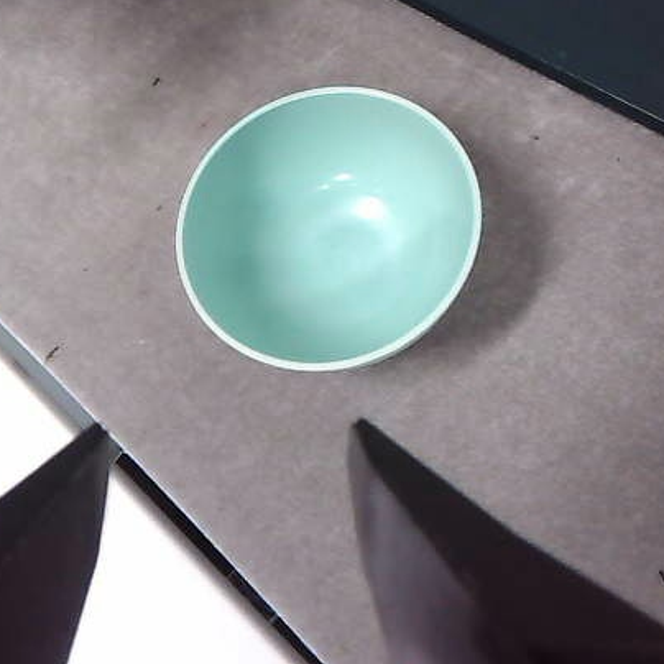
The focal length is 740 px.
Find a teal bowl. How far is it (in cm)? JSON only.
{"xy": [331, 214], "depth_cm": 33.9}
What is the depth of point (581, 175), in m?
0.318
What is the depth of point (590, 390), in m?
0.289
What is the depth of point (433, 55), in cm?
35.9
